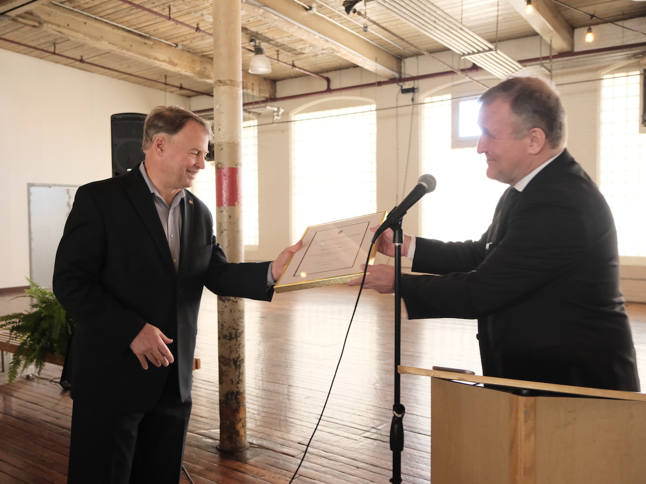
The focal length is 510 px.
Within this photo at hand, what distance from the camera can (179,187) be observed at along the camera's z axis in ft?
6.50

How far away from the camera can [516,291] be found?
5.04ft

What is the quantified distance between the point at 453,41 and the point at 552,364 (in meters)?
6.27

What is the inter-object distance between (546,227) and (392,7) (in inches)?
198

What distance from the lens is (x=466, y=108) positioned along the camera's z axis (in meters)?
9.95

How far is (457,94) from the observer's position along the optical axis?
10015 mm

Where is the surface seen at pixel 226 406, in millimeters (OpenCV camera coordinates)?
(-617, 1049, 3246)

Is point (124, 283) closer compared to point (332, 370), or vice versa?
point (124, 283)

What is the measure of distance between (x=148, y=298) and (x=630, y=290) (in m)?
8.99

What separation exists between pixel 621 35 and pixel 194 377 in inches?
336

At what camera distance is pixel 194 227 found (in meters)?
2.07

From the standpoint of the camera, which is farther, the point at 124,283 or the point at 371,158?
the point at 371,158

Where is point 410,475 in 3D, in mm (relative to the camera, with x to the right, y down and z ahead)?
(496, 1325, 2885)

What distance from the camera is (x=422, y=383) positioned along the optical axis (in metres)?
4.44

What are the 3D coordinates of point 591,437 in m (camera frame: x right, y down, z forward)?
(0.65, 0.48, 1.24)

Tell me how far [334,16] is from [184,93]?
6830 mm

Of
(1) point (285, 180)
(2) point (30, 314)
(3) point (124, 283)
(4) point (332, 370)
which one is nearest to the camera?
(3) point (124, 283)

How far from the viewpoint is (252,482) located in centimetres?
284

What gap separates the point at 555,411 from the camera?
3.98 ft

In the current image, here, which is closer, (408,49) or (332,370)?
(332,370)

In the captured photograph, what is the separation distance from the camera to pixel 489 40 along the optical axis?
9428mm

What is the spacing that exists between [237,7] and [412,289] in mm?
2413

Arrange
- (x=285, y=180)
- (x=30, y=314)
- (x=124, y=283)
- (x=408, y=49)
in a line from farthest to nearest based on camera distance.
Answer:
(x=285, y=180) > (x=408, y=49) > (x=30, y=314) > (x=124, y=283)
